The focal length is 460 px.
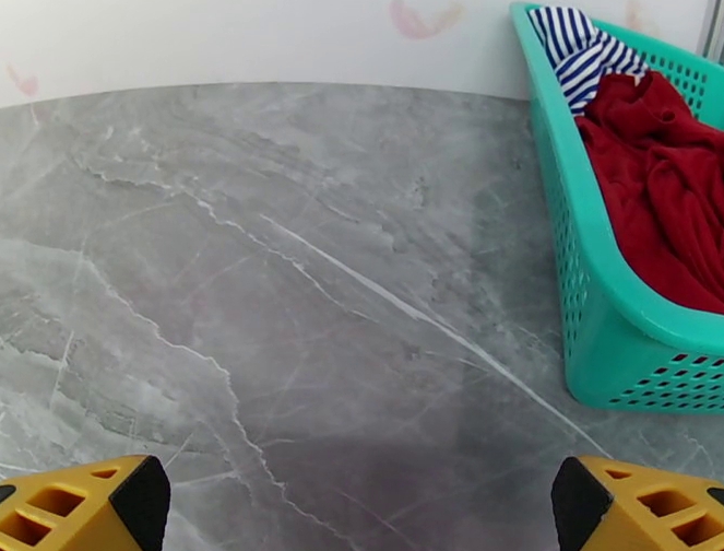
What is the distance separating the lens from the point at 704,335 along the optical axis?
0.099m

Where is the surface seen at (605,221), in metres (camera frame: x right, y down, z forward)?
(0.077, -0.016, 0.129)

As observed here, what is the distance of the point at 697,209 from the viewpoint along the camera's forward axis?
20.2cm

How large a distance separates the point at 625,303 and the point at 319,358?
0.144m

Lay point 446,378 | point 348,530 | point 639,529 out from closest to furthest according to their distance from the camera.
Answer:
point 639,529
point 348,530
point 446,378

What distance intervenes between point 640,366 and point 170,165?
0.329 metres

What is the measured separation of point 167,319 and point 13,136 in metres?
0.369

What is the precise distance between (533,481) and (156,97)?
17.87 inches

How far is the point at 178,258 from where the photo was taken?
0.258m

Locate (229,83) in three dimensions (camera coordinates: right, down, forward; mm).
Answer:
(-134, -192, 422)

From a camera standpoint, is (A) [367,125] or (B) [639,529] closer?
(B) [639,529]

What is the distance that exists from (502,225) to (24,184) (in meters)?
0.390

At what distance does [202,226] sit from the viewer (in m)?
0.276

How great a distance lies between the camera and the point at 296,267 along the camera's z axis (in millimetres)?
255

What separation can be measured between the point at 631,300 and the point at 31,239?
0.352 metres

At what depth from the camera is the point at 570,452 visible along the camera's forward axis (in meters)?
0.182

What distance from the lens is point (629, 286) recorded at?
0.111 metres

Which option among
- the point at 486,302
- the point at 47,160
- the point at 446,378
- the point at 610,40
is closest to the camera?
the point at 446,378

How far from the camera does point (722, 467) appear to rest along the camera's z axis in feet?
0.540

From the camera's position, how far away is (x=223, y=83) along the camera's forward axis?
425mm

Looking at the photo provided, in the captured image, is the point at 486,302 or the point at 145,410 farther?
the point at 486,302

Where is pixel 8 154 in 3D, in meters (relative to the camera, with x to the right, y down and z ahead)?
(-0.367, -0.121, 0.350)

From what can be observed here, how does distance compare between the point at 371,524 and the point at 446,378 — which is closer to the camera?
the point at 371,524
